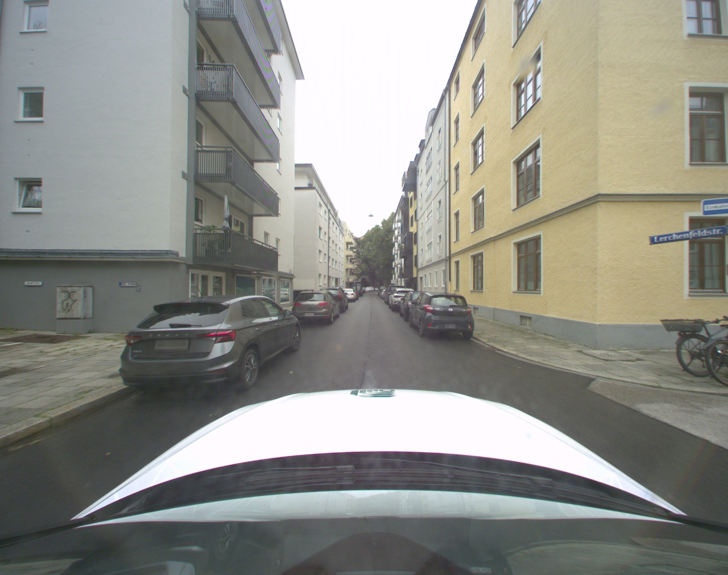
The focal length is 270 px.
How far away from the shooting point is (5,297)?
8.34 meters

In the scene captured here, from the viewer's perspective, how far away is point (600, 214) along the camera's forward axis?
23.1ft

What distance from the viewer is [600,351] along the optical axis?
22.1ft

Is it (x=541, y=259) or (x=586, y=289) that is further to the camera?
(x=541, y=259)

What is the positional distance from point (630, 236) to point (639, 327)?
231cm

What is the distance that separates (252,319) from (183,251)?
6.22m

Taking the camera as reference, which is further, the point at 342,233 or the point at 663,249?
the point at 342,233

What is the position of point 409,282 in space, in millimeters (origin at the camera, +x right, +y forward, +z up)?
(6057, 40591, 472)

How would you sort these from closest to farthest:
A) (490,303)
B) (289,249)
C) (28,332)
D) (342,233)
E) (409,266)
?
(28,332)
(490,303)
(289,249)
(409,266)
(342,233)

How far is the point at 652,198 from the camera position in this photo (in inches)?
275

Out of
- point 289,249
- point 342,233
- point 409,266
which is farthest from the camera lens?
point 342,233

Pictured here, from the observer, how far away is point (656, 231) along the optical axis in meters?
7.03

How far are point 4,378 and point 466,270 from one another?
16900mm

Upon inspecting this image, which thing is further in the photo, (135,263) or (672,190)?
(135,263)

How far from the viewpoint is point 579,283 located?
7665 millimetres

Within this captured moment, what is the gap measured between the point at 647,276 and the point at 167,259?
43.5 feet

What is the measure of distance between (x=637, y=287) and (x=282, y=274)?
1751 centimetres

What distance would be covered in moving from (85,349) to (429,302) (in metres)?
9.01

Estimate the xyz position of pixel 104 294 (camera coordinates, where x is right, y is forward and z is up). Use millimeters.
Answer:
(-8061, 8310, -275)

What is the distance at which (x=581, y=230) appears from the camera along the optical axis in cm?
755

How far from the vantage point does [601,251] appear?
23.1 ft

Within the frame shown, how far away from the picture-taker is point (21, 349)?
6.34 meters

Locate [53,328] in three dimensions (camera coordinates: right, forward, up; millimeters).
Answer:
(-9647, 8323, -1282)
